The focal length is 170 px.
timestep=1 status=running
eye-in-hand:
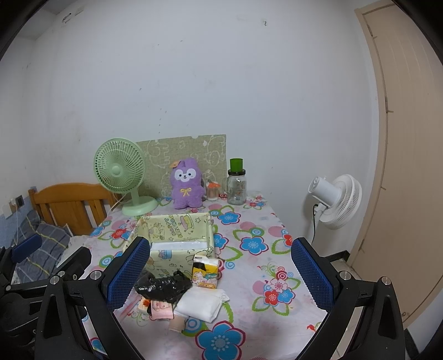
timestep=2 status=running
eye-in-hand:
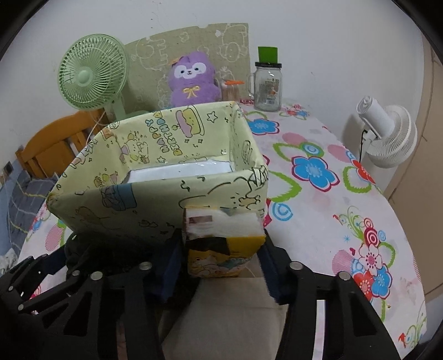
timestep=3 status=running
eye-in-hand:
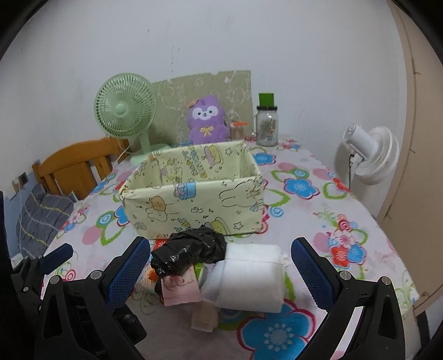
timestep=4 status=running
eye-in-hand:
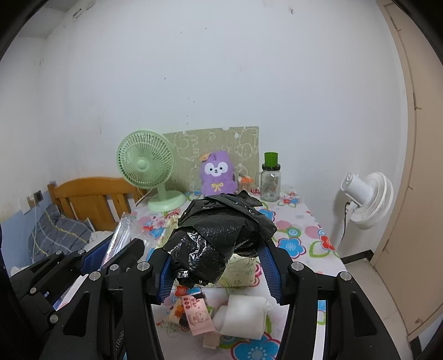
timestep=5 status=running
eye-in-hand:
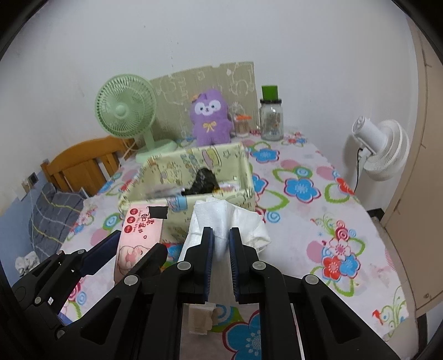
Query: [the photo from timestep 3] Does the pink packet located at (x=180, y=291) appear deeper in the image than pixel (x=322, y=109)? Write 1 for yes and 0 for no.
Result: 0
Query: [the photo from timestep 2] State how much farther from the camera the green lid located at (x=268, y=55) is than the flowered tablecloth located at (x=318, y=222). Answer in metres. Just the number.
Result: 0.143
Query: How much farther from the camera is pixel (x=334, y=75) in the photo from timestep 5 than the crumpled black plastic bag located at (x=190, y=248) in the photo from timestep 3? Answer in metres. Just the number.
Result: 0.295
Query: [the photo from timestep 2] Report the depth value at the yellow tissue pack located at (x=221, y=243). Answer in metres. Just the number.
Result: 0.094
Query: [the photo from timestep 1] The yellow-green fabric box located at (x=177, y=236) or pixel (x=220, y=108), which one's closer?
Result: yellow-green fabric box located at (x=177, y=236)
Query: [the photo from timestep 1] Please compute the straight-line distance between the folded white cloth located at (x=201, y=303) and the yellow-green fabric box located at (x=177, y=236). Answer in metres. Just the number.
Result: 0.229
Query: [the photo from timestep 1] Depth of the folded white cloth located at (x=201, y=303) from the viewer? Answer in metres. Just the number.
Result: 0.258
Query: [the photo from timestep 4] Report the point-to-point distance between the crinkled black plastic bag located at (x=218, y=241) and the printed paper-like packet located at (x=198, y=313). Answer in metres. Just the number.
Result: 0.242
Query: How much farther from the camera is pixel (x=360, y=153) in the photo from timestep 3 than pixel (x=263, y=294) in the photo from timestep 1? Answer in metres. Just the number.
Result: 0.233
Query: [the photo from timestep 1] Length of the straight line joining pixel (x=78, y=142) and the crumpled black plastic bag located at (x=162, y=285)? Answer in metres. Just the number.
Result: 0.890
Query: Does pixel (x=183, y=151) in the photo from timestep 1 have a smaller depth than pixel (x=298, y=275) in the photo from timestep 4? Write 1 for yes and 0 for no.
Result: 0
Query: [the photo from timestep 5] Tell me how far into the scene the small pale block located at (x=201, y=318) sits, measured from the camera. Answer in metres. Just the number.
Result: 0.157
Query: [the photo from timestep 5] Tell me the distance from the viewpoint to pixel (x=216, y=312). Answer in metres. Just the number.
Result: 0.173
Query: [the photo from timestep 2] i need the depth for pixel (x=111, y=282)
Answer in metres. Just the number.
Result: 0.062
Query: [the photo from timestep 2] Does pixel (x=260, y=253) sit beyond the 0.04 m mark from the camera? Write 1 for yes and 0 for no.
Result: 1
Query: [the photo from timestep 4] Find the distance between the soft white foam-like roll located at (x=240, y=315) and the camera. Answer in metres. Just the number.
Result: 0.230
